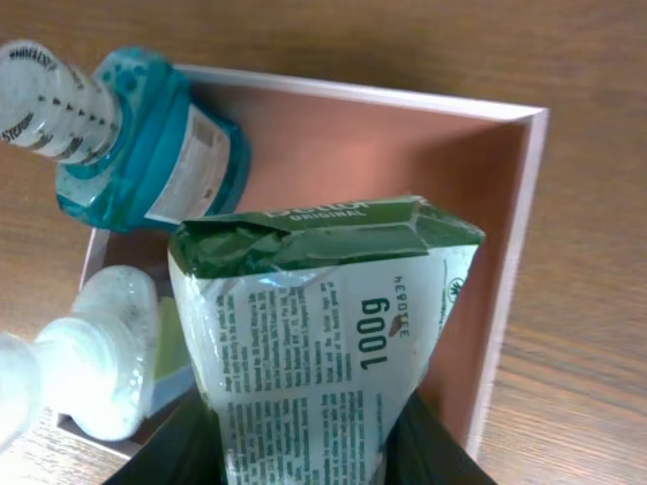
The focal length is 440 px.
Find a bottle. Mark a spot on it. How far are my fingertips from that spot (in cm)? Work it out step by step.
Where the fingertips would meet: at (282, 401), depth ~ 9.5 cm
Bottle: at (150, 156), depth ~ 18.8 cm
Ahead = object depth - fingertip depth = 18.8 - 9.5 = 9.3 cm
Right of the fingertips ~ -5.7 cm
Down from the fingertips ~ -7.1 cm
Straight-line distance = sqrt(ahead**2 + right**2 + down**2) = sqrt(9.3**2 + (-5.7)**2 + (-7.1)**2) = 13.0 cm
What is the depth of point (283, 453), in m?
0.072
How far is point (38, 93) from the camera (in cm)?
13.0
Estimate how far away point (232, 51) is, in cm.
30.9
